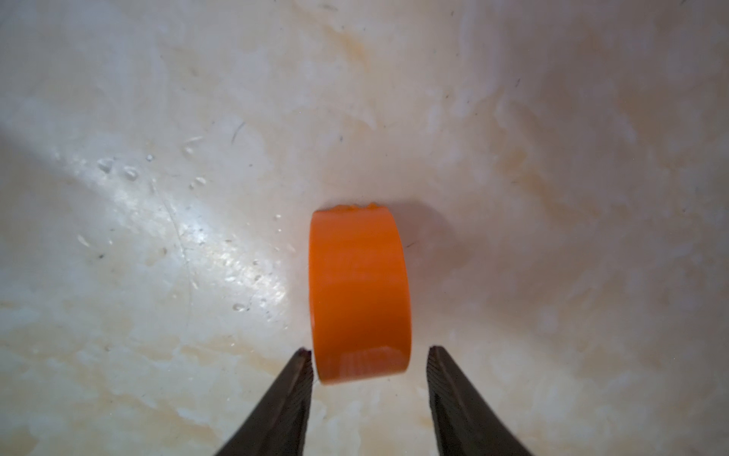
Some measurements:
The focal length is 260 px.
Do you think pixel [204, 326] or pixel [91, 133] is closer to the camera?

pixel [91, 133]

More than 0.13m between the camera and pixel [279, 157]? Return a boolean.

false

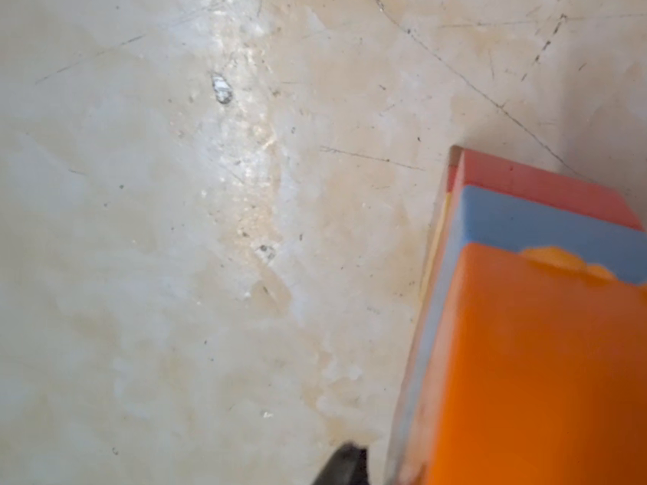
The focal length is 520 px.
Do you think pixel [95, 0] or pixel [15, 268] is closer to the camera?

pixel [95, 0]

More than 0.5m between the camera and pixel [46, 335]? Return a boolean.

false

